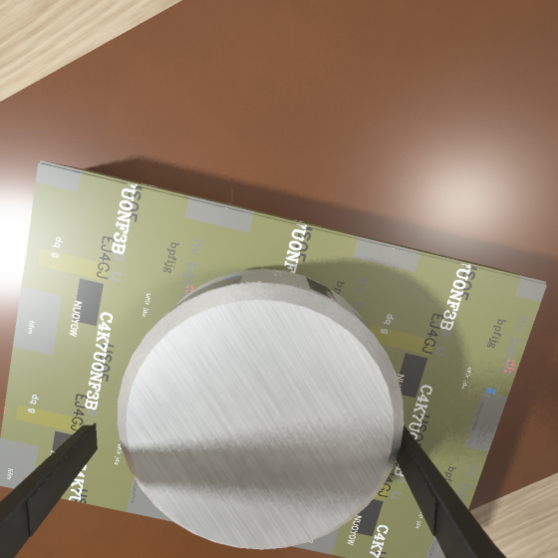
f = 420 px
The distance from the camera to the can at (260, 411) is 12.1 cm.
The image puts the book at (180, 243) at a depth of 14.8 cm.
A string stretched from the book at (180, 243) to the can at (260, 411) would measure 6.4 cm.
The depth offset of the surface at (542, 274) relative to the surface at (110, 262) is 3.4 cm.
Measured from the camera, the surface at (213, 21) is 16.6 cm away.
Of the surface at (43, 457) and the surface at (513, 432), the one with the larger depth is the surface at (513, 432).
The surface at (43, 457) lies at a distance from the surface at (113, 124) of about 13.3 cm.
